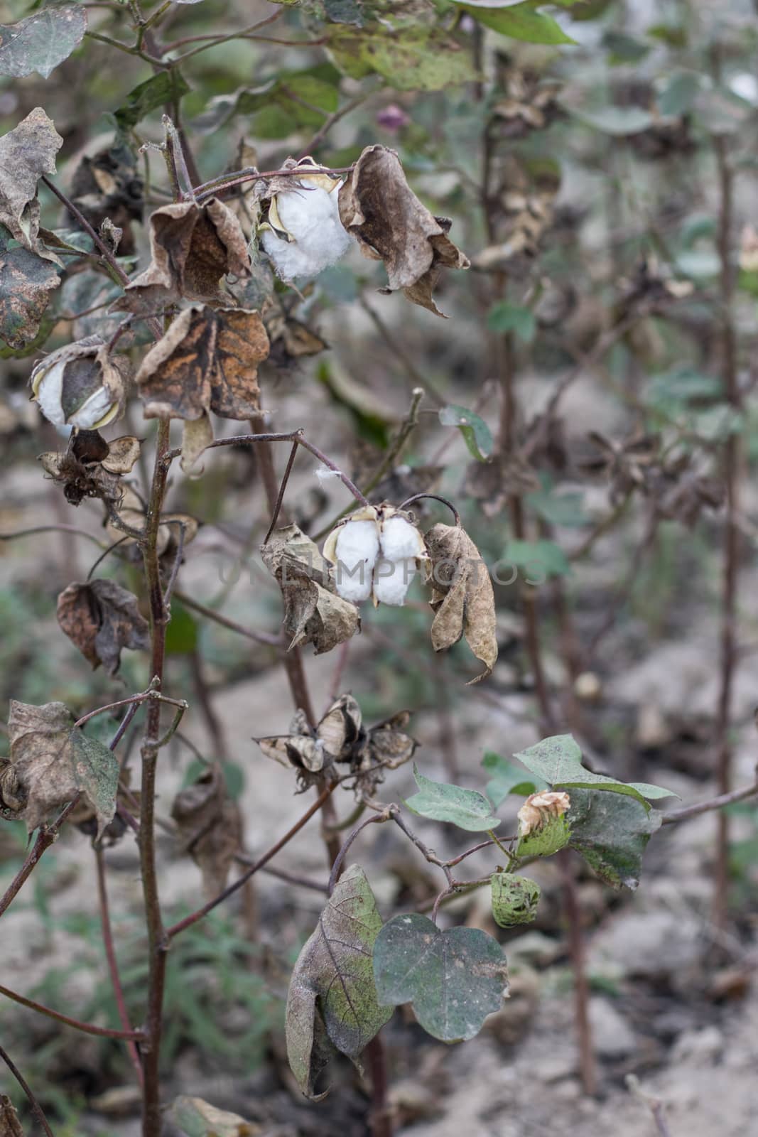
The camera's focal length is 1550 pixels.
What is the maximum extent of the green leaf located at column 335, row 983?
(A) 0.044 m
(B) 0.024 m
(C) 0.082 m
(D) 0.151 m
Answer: C
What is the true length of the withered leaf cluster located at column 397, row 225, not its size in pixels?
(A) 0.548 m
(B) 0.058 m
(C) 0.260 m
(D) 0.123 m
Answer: B
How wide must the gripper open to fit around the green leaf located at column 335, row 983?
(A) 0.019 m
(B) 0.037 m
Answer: B
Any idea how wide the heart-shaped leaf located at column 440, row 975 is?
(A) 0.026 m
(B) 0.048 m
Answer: B
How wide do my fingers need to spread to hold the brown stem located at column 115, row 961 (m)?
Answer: 0.004 m
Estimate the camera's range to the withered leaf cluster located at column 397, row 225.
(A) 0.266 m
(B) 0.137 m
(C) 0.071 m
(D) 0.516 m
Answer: D
